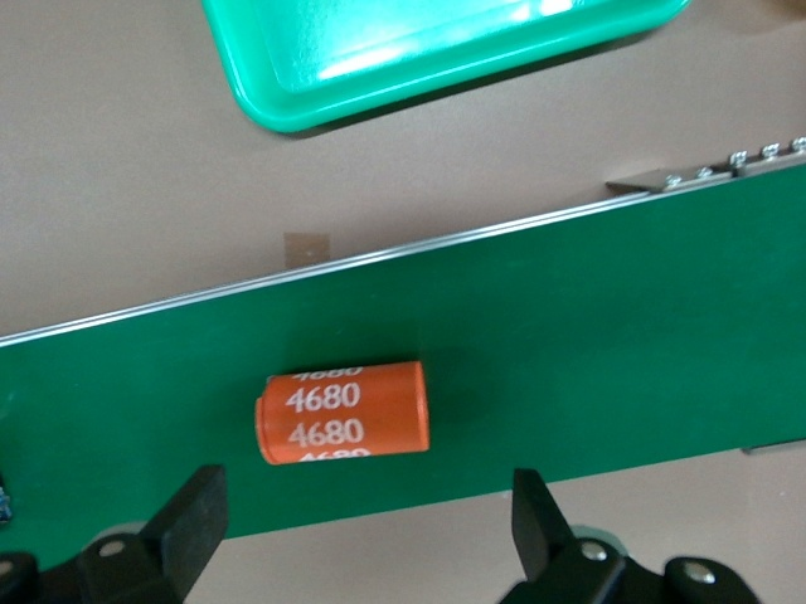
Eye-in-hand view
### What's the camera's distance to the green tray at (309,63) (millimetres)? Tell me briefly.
279 millimetres from the camera.

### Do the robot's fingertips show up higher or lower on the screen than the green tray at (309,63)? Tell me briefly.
The robot's fingertips are lower in the image.

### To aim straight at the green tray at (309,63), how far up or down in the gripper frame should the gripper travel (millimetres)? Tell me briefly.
Around 184 millimetres up, I think.

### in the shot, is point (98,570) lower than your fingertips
Yes.

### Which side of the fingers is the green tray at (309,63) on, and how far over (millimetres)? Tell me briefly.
Probably 44 millimetres to the left.

